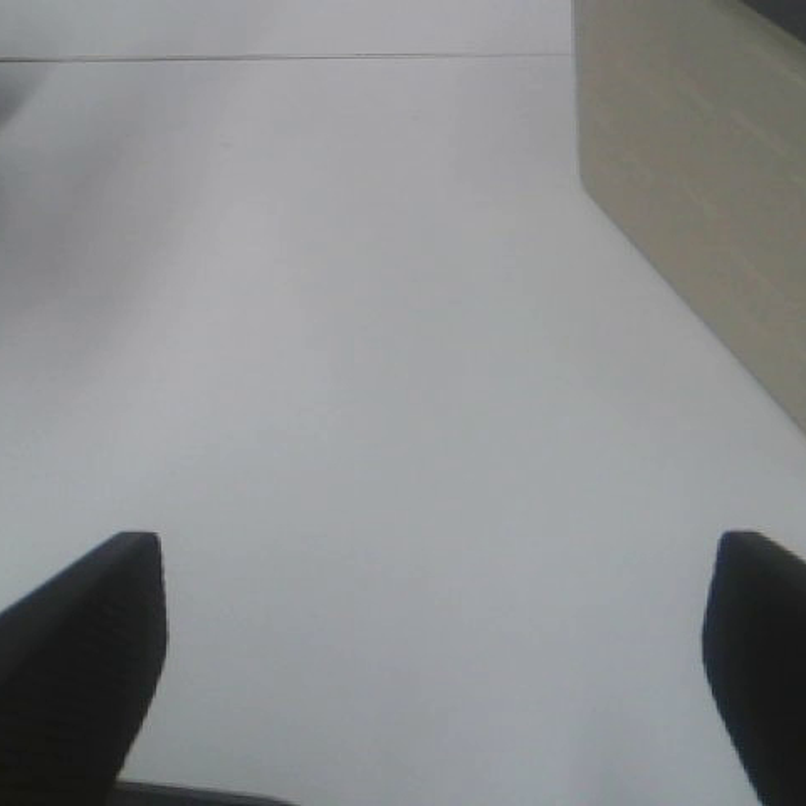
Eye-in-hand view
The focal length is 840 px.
In gripper coordinates, the offset from the fingertips to the beige basket at x=798, y=209 is 6.1 inches right, 0.4 inches up and 9.8 inches forward.
